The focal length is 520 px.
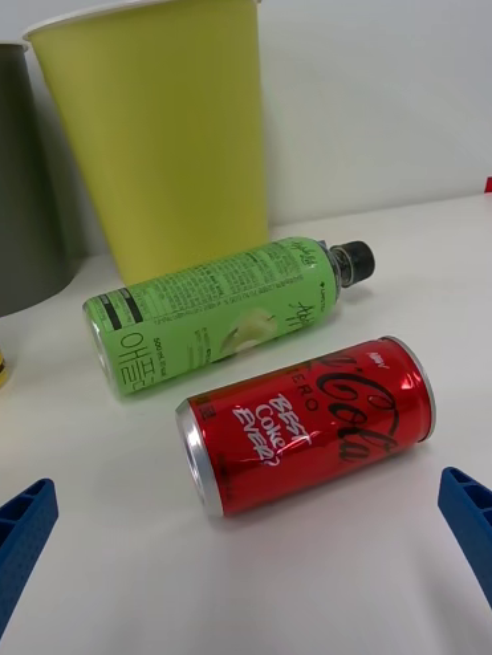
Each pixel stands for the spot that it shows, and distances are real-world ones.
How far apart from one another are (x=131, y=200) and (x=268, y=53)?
9.56 inches

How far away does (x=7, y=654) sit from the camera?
0.184 metres

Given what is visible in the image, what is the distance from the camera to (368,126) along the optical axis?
0.595m

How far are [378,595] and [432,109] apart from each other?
55.6 cm

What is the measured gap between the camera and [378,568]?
193 millimetres

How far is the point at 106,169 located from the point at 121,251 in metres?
0.083

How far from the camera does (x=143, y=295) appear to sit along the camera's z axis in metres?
0.314

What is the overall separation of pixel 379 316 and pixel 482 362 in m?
0.091

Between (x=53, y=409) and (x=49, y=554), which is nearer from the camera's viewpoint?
(x=49, y=554)

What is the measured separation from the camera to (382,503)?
0.220 m

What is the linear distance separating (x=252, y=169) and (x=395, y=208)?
9.02 inches

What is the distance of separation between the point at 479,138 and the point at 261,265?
1.361 feet

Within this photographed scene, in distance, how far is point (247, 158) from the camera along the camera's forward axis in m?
0.468

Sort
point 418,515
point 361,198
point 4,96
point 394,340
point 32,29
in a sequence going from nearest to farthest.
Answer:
1. point 418,515
2. point 394,340
3. point 32,29
4. point 4,96
5. point 361,198

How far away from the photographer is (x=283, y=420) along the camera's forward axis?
0.684 ft

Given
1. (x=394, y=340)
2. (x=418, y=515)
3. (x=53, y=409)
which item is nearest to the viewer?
(x=418, y=515)

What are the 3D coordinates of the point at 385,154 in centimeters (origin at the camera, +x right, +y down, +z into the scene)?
(16.3, -20.2, 60.9)

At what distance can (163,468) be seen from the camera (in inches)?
10.37

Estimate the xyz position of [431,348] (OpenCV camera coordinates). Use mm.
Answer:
(117, 13, 328)

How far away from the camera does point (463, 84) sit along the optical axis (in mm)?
578

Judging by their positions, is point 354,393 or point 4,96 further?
point 4,96

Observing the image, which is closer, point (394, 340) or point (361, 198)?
point (394, 340)

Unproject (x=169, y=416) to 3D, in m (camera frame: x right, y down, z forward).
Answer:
(-0.045, 0.053, 0.304)
